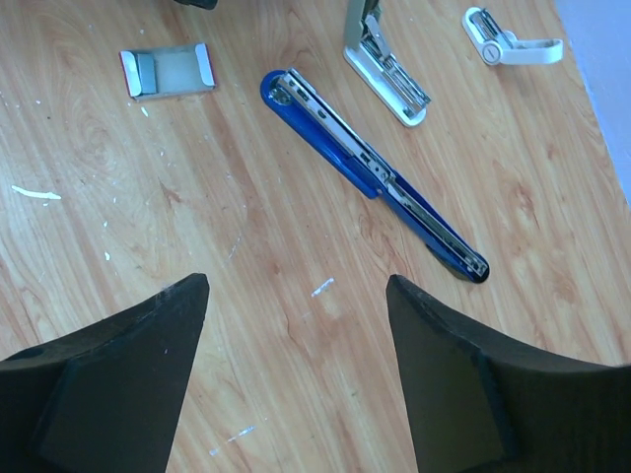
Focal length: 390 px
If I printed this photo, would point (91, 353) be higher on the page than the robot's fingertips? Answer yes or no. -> No.
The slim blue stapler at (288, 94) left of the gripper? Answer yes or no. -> yes
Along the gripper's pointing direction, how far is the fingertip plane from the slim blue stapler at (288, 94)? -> 23.6 centimetres.
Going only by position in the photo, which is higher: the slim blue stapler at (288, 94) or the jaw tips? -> The slim blue stapler at (288, 94).
